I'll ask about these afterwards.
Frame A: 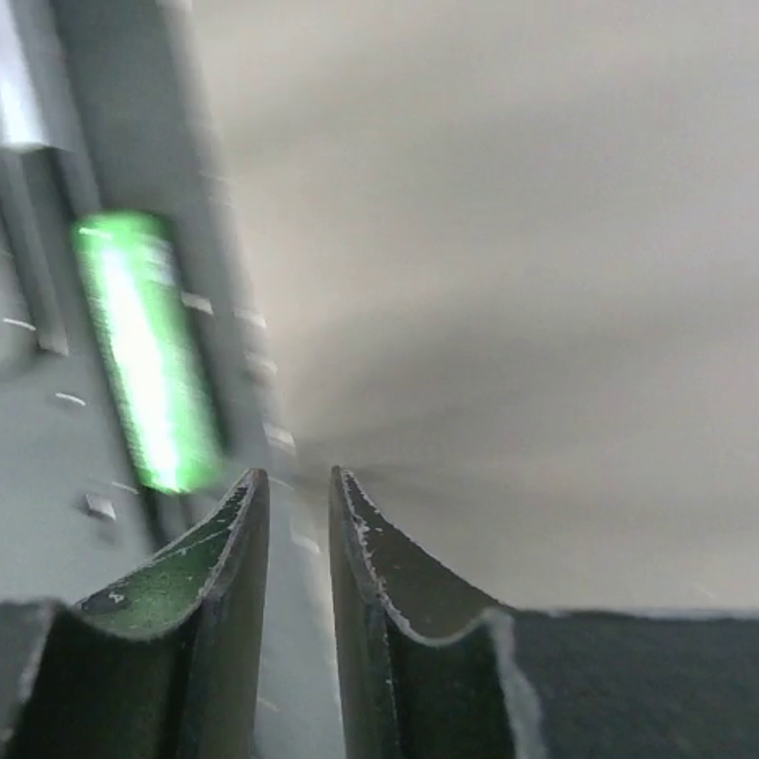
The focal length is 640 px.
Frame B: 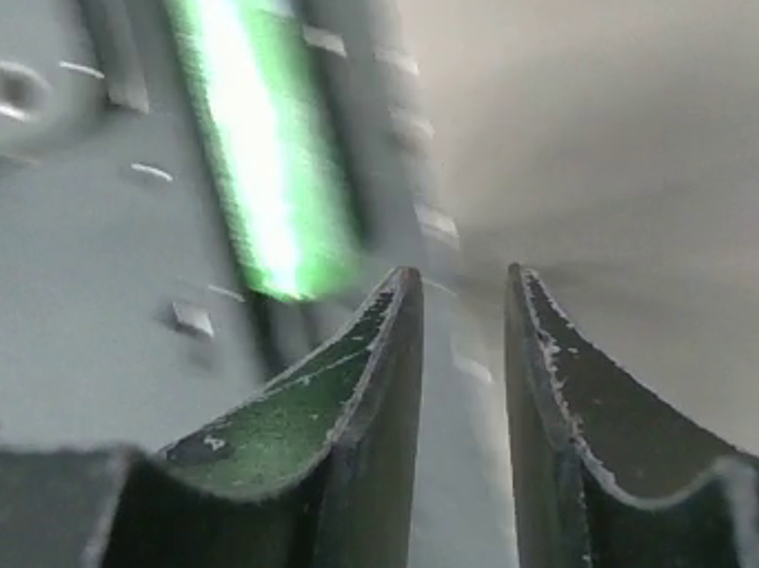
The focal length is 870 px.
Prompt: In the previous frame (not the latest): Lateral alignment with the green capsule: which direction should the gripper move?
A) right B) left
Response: B) left

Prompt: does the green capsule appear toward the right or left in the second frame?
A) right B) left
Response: B) left

